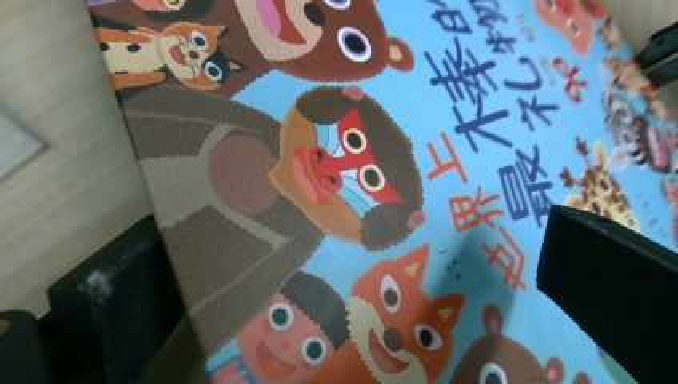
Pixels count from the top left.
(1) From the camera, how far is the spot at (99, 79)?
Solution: 4.5 inches
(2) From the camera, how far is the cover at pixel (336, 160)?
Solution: 3.4 inches
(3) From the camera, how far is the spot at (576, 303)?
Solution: 3.1 inches
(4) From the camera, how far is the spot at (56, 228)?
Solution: 3.9 inches
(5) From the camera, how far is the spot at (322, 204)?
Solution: 3.2 inches
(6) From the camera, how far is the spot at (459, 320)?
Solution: 3.5 inches
